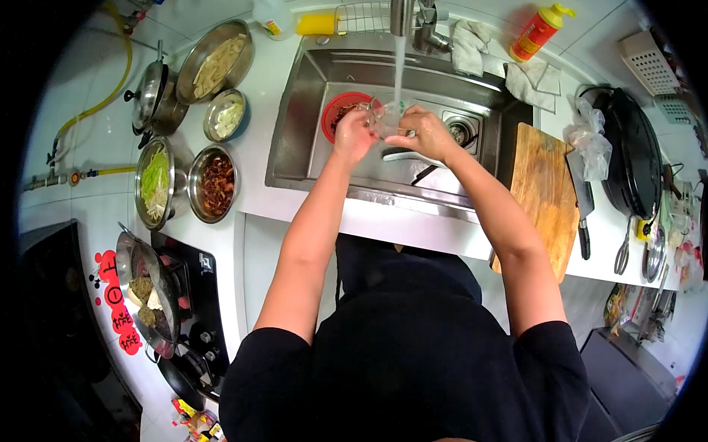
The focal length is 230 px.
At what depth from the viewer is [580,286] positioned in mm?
951

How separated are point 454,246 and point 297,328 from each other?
0.388m

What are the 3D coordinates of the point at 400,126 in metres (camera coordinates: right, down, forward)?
(0.081, -0.168, 0.377)

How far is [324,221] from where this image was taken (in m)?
0.367

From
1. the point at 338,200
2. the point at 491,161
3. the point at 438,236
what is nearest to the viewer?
the point at 338,200

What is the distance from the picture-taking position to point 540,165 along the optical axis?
38.5 cm

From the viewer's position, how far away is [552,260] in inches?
15.66

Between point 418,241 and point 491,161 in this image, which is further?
point 491,161

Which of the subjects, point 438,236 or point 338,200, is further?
point 438,236

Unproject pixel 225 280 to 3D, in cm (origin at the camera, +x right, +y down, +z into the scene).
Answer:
(-38.3, 17.3, 58.8)

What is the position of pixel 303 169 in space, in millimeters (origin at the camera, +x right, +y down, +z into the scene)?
(-156, -158, 675)

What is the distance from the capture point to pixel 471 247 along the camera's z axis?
477 mm

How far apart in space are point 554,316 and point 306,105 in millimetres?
727

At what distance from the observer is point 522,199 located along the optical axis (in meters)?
0.403

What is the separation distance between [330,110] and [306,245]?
1.545 feet

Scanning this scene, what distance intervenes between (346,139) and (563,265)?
1.985ft

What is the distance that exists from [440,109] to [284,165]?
48.9 cm

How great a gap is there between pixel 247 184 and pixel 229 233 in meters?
0.144

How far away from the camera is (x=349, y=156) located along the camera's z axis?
407mm

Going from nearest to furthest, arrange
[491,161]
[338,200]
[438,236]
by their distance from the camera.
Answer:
1. [338,200]
2. [438,236]
3. [491,161]

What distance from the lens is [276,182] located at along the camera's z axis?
0.523m

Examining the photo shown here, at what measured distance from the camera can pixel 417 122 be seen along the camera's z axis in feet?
1.142
